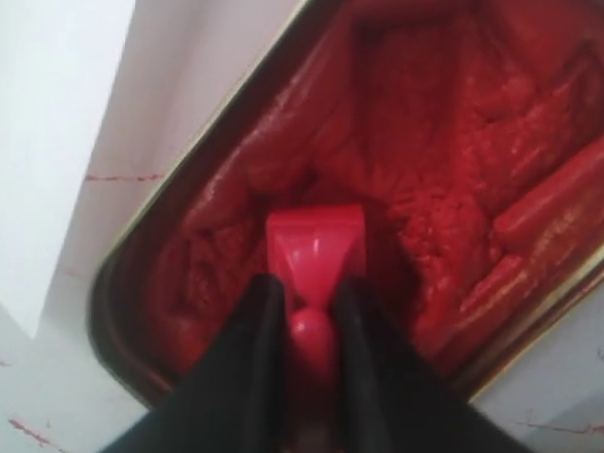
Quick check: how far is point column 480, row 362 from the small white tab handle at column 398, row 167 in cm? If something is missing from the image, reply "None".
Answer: None
